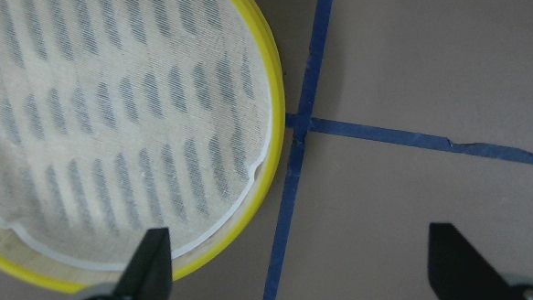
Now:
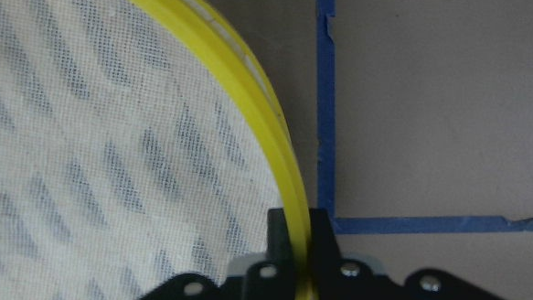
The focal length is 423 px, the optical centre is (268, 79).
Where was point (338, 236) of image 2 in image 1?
[311, 133]
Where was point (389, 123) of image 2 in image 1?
[370, 46]
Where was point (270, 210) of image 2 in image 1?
moved
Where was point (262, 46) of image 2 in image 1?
out of view
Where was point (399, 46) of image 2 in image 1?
out of view
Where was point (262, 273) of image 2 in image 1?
on the gripper
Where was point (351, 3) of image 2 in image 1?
out of view
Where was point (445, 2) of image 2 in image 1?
out of view
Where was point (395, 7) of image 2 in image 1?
out of view
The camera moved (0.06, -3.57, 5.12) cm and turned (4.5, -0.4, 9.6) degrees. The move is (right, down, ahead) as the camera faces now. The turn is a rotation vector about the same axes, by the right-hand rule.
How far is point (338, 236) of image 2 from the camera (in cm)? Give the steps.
Same point in image 1: (311, 133)
Lens distortion: small
Without the rotation = (311, 133) rotated by (-4.5, 0.4, -9.6) degrees = (326, 159)
Parallax in y = 159 - 236 = -77 px
Pixels from centre = 159 - 79 = 80 px
Depth = (focal length * move down - pixels from centre * move ahead) / parallax = (423 * (-3.57) - 80 * 5.12) / (-77) = (-1510.11 - 409.6) / (-77) = -1919.71 / (-77) = 24.9 cm
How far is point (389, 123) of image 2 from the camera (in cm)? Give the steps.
Same point in image 1: (370, 46)
Lens distortion: small
Without the rotation = (370, 46) rotated by (-4.5, 0.4, -9.6) degrees = (368, 62)
Parallax in y = 62 - 123 = -61 px
Pixels from centre = 62 - 79 = -17 px
Depth = (focal length * move down - pixels from centre * move ahead) / parallax = (423 * (-3.57) - (-17) * 5.12) / (-61) = (-1510.11 - (-87.04)) / (-61) = -1423.07 / (-61) = 23.3 cm
